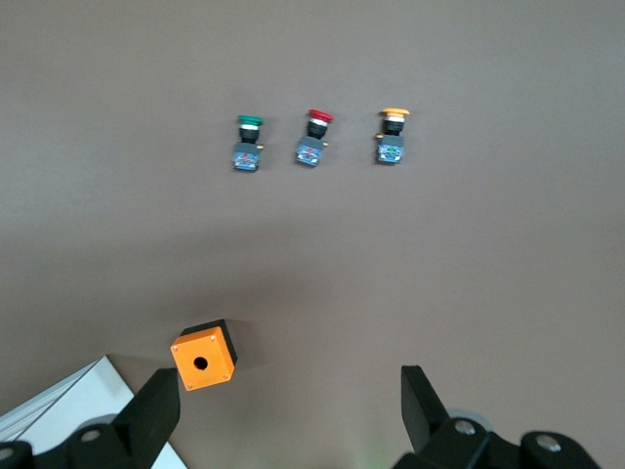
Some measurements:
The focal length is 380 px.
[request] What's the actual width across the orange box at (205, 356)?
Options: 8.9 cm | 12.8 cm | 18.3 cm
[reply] 8.9 cm
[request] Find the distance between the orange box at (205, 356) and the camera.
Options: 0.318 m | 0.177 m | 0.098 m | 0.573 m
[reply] 0.573 m
